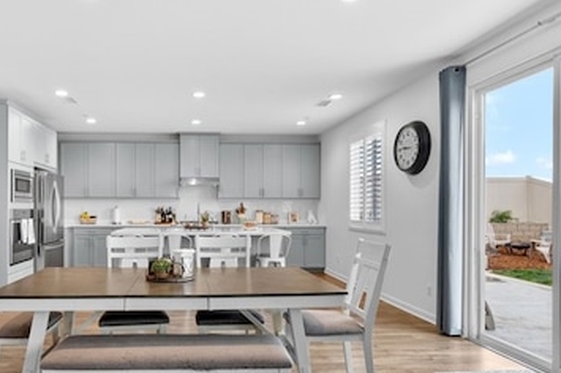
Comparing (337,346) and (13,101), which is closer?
(337,346)

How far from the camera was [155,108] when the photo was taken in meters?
5.83

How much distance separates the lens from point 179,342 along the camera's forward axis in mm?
2120

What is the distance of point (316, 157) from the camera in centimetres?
831

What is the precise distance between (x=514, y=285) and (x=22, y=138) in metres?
6.56

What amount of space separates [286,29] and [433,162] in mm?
2085

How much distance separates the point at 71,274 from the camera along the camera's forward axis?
103 inches

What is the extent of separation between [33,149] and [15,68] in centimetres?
193

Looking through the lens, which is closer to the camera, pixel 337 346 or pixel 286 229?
pixel 337 346

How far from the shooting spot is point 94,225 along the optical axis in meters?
7.17

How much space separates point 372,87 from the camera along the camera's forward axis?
17.4 ft

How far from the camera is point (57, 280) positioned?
7.79 feet

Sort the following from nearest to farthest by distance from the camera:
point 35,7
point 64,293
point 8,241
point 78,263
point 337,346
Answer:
point 64,293
point 35,7
point 337,346
point 8,241
point 78,263

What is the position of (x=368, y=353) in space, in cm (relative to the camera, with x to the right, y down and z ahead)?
(49, 97, 270)

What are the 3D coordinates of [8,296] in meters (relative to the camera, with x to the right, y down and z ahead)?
(-1.26, 0.51, 1.90)

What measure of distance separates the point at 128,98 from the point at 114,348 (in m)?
3.92

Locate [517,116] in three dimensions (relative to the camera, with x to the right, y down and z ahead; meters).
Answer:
(1.82, -0.54, 3.96)

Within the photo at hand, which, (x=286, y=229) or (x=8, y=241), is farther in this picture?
(x=286, y=229)

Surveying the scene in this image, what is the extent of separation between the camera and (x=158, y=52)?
12.5ft

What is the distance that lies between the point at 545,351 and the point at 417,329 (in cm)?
97

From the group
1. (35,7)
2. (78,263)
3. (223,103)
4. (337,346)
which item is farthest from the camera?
(78,263)

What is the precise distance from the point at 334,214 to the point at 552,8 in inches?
183

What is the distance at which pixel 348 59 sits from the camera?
424 cm
